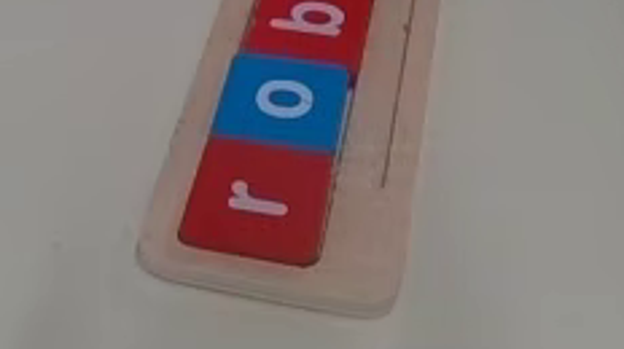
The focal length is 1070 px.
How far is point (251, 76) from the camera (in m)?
0.243
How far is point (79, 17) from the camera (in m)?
0.271
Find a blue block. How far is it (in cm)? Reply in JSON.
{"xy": [278, 100], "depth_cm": 23.7}
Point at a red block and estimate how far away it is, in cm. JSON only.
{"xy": [259, 200], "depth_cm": 21.8}
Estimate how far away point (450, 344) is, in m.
0.203
